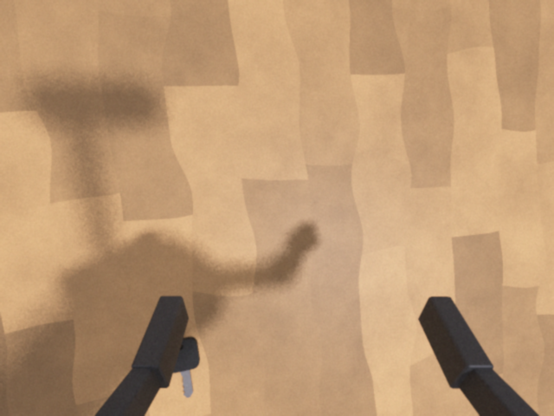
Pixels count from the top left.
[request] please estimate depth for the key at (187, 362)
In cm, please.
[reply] 19.9 cm
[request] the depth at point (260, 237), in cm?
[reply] 20.6 cm
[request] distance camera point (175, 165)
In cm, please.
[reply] 19.3 cm
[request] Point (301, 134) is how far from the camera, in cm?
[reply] 20.5 cm
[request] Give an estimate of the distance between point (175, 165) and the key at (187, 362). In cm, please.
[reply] 14.1 cm
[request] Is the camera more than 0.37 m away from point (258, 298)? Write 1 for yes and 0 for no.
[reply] 0
